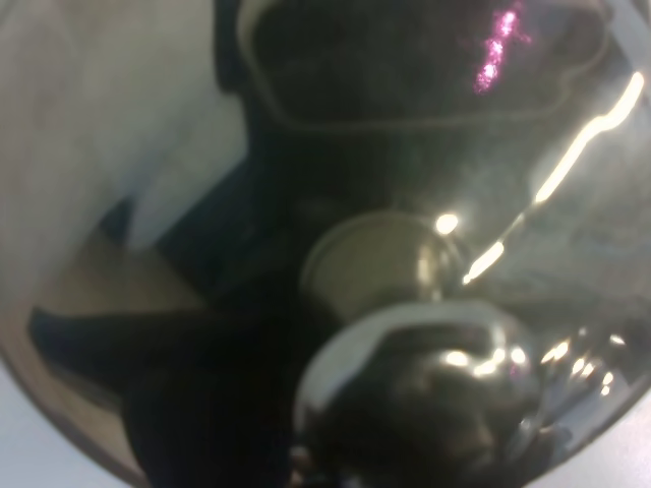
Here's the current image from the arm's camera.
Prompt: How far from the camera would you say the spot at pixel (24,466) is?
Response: 21.5 centimetres.

